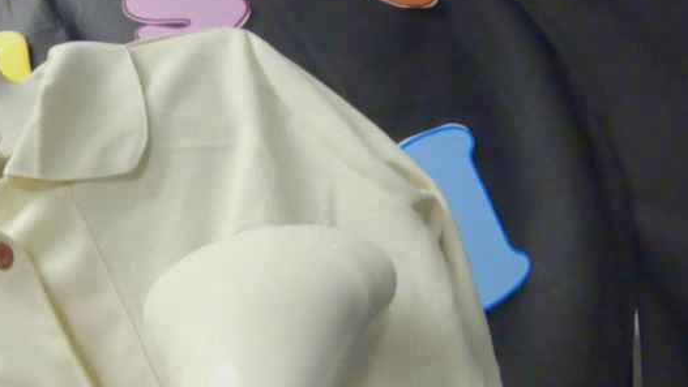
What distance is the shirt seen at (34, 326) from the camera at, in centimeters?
14.2 cm.
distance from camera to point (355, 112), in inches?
10.2 in.
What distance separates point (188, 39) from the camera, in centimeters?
24.9 cm.
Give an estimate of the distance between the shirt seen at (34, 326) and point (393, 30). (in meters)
0.723 m.
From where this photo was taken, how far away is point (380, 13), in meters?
0.712 m.
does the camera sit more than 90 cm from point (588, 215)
No.
